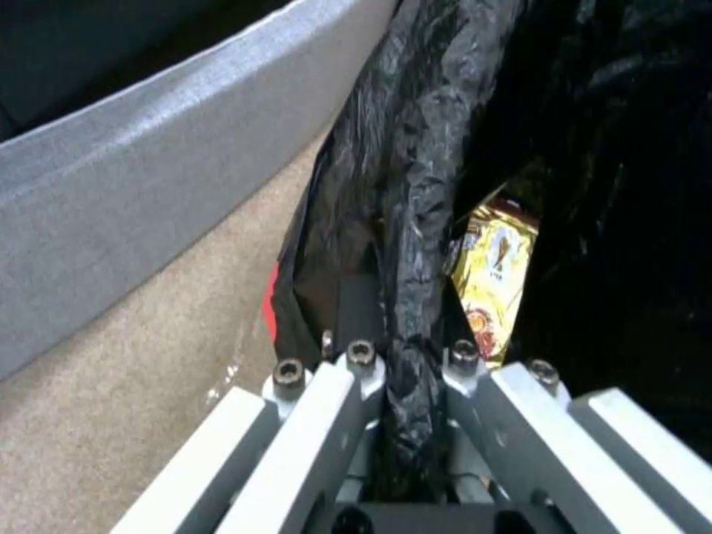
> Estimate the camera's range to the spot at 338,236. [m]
~0.131 m
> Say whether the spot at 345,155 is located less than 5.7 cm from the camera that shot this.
No
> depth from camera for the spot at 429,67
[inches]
~4.2 in
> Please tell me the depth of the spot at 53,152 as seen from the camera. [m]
~0.326 m
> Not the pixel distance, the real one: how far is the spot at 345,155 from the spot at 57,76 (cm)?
~32.8 cm
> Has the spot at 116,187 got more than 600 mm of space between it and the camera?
No
